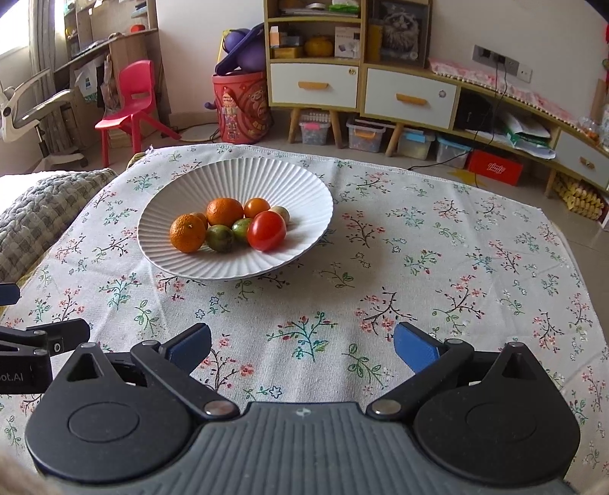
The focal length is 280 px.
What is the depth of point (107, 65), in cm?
97.0
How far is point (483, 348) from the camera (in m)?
0.21
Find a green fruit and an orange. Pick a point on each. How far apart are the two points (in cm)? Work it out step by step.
Green fruit: at (219, 238), depth: about 26.2 cm
Orange: at (187, 232), depth: about 24.5 cm
Offset across the image: about 2.7 cm
Depth offset = 26.2 - 24.5 = 1.7 cm
Total distance = sqrt(offset across the image^2 + depth offset^2) = sqrt(2.7^2 + 1.7^2) = 3.2 cm
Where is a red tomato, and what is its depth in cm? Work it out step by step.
Pixel: (267, 229)
Opposite edges: (255, 248), (278, 214)
Size in the image = sqrt((278 - 255)^2 + (248 - 214)^2) = 41 px
Actual size: about 3.7 cm
Depth = focal length * actual size / size in the image = 280 * 3.7 / 41 = 25.3 cm
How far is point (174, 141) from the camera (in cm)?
132.2
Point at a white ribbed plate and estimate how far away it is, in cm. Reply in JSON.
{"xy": [286, 184], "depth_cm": 33.2}
